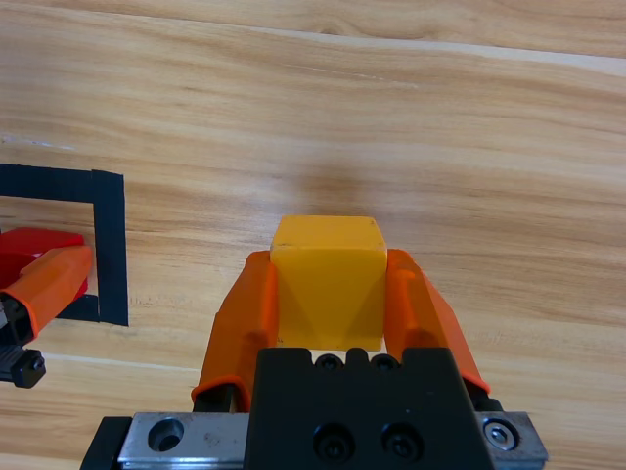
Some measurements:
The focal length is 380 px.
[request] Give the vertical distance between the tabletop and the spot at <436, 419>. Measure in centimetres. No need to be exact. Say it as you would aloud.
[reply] seventeen centimetres
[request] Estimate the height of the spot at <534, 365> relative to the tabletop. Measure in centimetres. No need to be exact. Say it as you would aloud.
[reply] zero centimetres
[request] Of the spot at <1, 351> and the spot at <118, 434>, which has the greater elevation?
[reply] the spot at <118, 434>
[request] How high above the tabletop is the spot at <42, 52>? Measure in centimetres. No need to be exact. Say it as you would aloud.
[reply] zero centimetres
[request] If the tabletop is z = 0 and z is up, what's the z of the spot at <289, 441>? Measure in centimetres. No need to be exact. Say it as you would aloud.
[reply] eighteen centimetres
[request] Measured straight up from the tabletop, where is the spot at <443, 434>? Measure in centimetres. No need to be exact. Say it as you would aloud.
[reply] eighteen centimetres
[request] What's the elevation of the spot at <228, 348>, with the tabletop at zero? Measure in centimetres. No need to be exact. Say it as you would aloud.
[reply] fourteen centimetres
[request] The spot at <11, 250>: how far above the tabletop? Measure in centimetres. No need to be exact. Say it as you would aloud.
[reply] four centimetres
